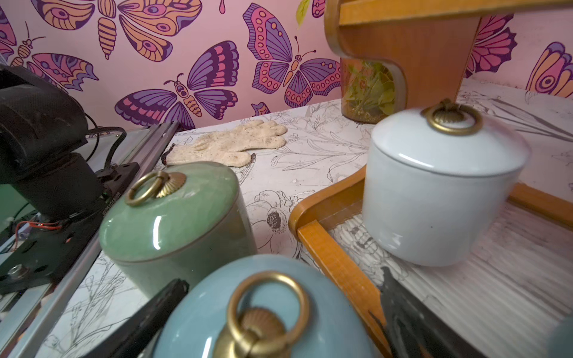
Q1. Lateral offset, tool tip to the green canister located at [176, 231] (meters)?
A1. 0.053 meters left

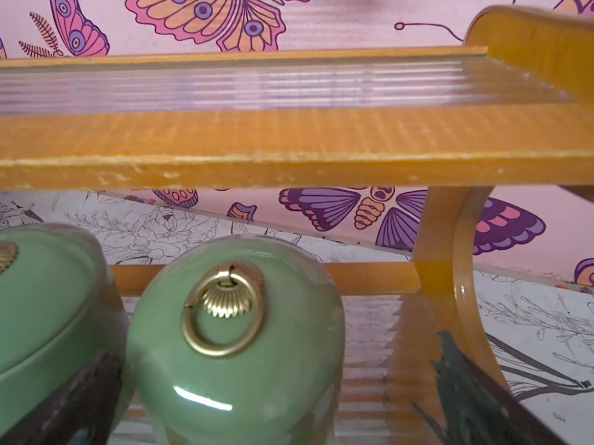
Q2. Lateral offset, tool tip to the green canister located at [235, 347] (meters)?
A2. 0.012 meters left

